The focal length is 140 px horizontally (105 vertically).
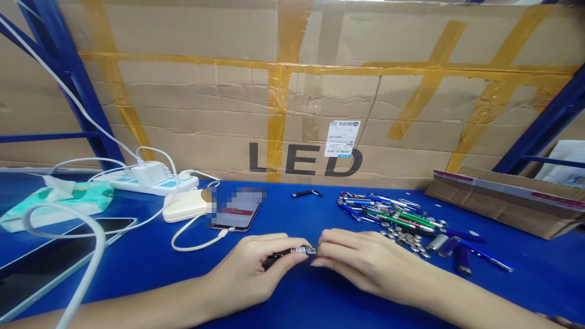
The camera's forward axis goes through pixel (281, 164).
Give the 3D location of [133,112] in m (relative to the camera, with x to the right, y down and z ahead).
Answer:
(-0.366, -0.171, 0.357)

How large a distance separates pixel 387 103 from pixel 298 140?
23.5cm

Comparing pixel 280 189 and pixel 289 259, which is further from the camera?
pixel 280 189

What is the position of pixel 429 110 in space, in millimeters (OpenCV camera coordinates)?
(357, -174, 346)

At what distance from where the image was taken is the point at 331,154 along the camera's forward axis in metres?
0.414

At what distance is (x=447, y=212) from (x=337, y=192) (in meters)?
0.249

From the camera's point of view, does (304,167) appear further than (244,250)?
Yes

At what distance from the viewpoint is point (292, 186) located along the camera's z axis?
0.461m

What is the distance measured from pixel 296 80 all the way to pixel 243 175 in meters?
0.359

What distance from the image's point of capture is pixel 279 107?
0.355 metres

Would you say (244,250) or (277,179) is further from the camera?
(277,179)

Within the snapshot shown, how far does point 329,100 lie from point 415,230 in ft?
1.293

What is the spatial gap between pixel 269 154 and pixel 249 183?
5.40 inches

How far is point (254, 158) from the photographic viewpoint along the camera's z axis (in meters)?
0.432

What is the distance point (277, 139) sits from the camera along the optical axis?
0.399 meters

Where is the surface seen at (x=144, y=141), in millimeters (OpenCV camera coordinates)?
(-378, -87, 399)

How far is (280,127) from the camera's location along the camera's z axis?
0.382 m

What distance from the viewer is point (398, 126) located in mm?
367

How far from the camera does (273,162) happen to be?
434 mm

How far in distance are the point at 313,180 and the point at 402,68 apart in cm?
40.7

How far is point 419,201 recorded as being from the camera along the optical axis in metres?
0.393
